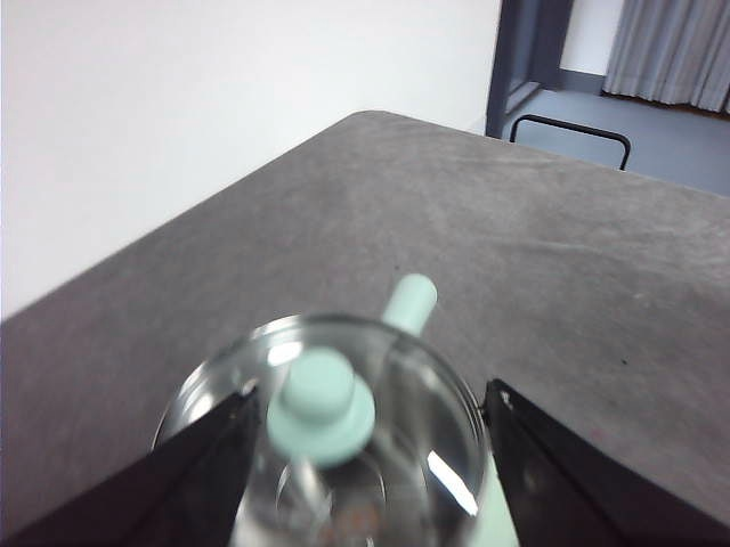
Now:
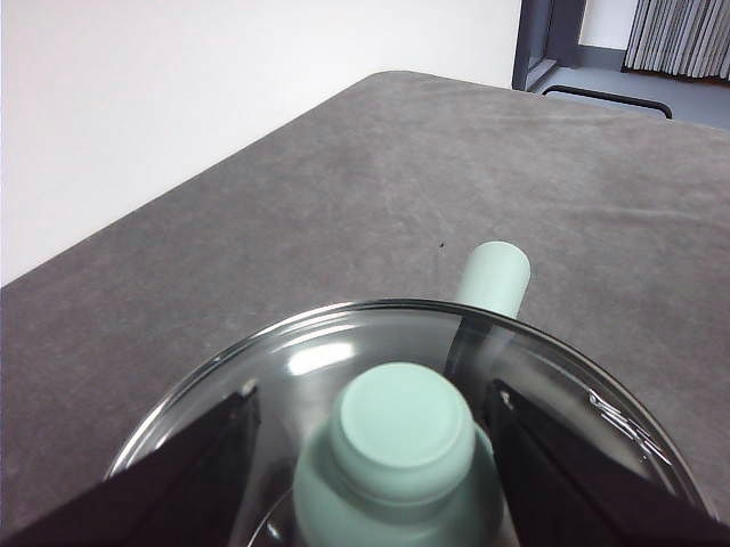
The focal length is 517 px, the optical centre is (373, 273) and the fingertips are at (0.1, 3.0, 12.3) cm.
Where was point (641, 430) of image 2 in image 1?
[471, 407]
